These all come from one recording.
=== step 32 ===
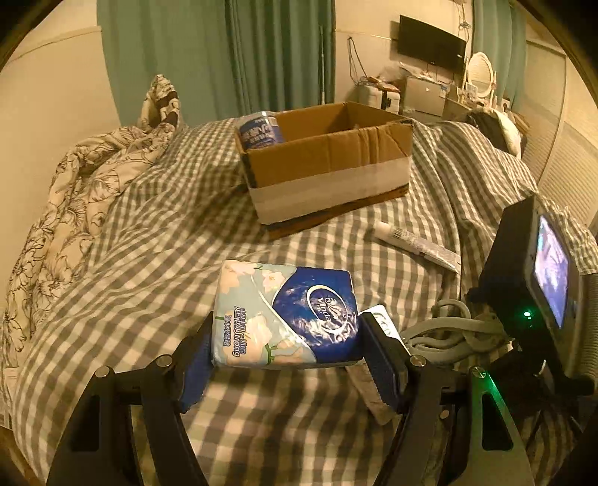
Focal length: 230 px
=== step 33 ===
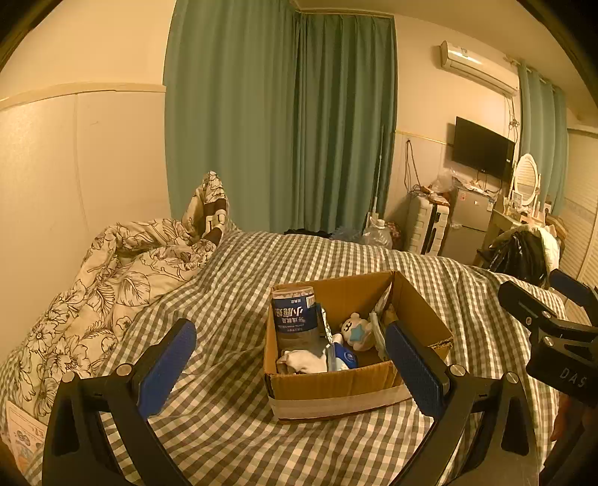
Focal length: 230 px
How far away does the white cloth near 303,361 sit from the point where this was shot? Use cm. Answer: 26.5
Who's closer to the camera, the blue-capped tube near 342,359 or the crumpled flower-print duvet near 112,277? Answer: blue-capped tube
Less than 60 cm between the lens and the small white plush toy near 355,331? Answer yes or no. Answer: Yes
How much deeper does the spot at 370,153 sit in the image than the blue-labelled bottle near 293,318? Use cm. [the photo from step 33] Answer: 160.9
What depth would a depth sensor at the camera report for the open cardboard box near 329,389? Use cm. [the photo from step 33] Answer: 20.2
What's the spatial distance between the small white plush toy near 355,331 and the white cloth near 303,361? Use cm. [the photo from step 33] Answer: 11.1
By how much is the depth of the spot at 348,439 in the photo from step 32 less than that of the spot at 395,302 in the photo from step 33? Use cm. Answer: 24.1
